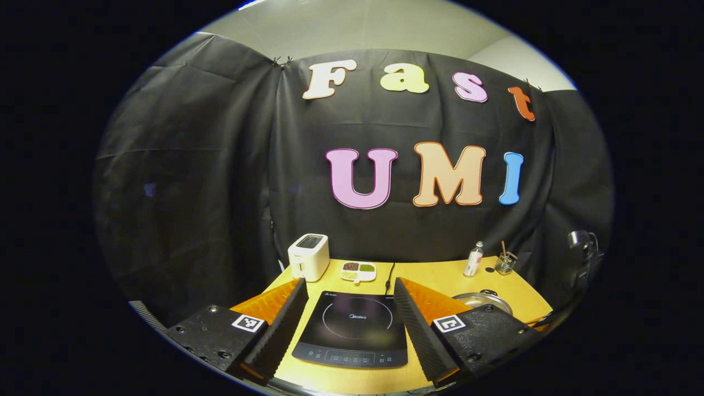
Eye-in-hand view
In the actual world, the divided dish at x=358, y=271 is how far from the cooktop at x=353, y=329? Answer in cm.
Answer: 39.1
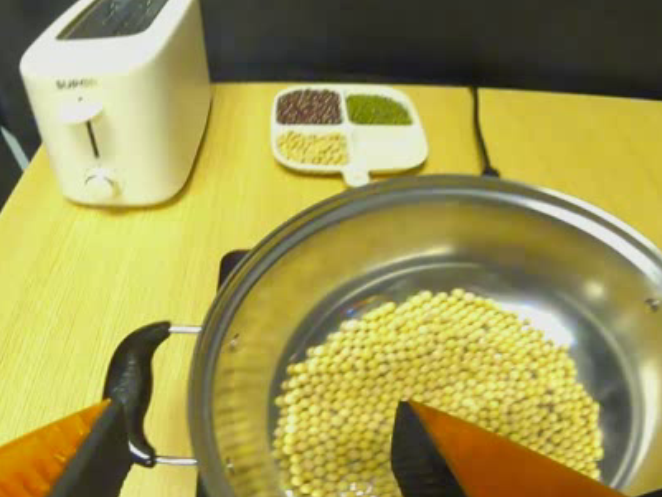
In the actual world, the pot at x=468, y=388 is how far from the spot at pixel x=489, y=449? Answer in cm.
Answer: 14.4
